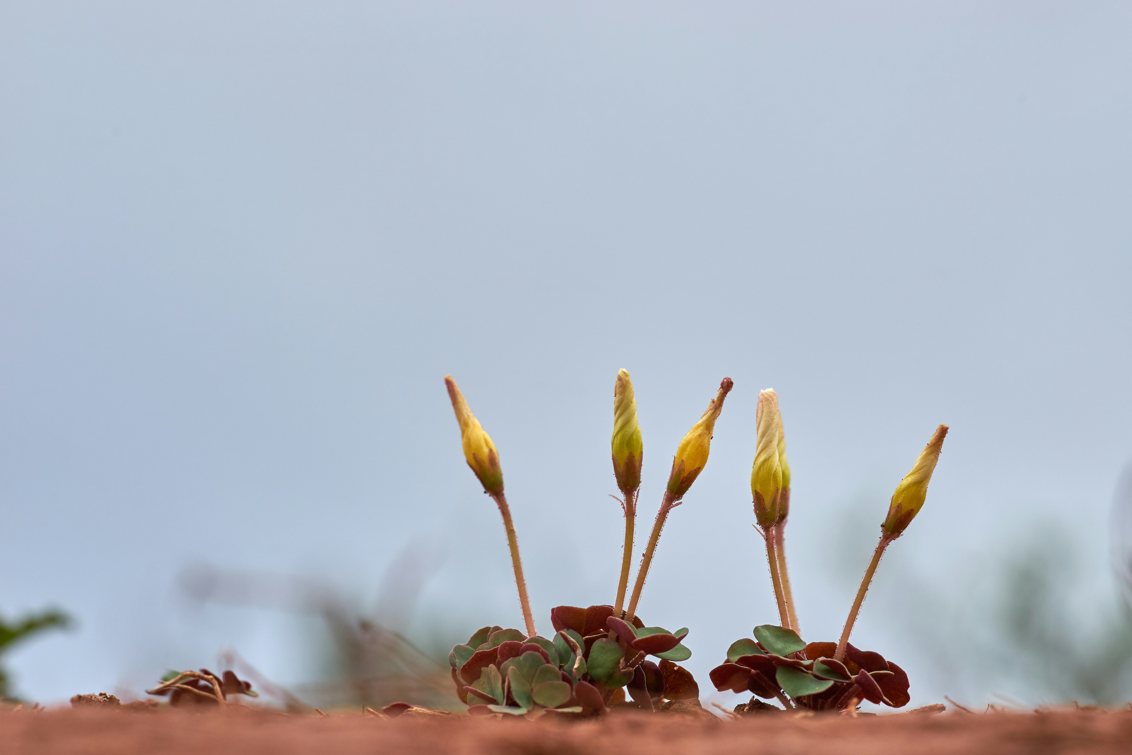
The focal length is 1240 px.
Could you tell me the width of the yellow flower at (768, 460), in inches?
0.2

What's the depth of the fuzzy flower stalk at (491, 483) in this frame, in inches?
8.3

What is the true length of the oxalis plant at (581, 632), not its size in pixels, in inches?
2.2

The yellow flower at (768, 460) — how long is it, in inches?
0.9

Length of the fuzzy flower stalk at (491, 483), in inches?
1.8

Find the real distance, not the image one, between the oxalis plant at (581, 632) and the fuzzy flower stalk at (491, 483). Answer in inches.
1.1

